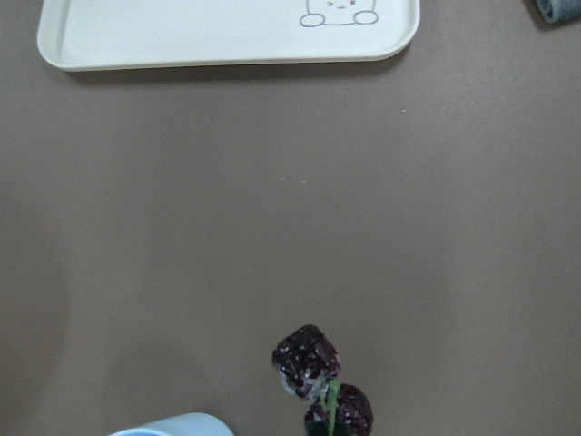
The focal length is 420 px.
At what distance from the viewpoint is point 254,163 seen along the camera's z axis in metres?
0.297

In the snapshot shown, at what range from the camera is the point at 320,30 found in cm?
31.0

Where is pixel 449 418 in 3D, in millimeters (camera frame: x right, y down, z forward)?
(94, 119, 246)

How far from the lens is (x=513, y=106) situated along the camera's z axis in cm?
28.1

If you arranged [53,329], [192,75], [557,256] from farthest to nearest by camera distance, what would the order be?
[192,75] → [53,329] → [557,256]

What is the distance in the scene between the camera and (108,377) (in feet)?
0.919

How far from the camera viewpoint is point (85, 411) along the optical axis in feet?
0.911

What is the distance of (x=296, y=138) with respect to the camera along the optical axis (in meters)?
0.297

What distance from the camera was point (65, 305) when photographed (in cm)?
29.2

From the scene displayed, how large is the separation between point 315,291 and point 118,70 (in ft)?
0.759

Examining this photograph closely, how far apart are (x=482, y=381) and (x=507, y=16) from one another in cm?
24.9

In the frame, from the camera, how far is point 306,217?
284mm

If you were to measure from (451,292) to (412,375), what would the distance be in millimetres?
56

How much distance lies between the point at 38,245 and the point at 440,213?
0.284 m

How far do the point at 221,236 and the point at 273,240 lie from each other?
3.6 centimetres

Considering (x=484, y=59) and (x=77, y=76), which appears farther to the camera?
(x=77, y=76)

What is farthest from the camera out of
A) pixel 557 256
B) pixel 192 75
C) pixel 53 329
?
pixel 192 75

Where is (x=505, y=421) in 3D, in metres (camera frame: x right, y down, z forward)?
(0.124, 0.119, 0.242)

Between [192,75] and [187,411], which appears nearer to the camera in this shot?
[187,411]

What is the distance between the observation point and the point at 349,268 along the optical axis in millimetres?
272

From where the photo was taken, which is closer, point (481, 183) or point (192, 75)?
point (481, 183)

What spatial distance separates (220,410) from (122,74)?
0.259 m

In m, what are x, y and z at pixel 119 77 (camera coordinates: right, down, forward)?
(-0.134, -0.109, 0.328)
